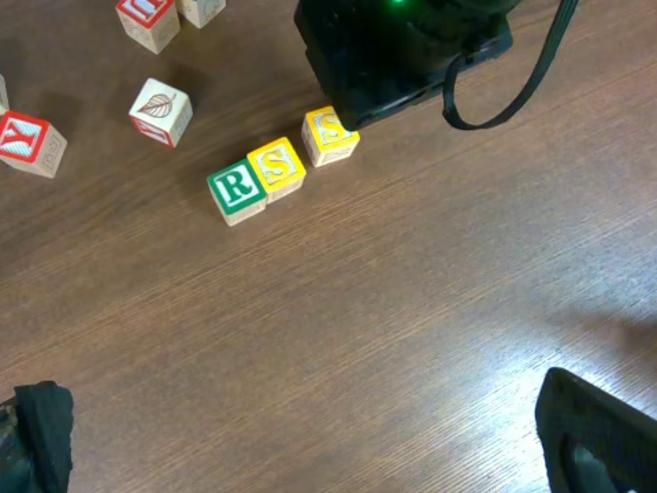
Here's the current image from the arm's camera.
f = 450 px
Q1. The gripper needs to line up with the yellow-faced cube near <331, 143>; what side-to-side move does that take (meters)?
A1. right 0.028 meters

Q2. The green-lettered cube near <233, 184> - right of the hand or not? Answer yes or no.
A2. no

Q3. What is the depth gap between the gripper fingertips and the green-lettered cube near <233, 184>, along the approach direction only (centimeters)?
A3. 20.7 centimeters

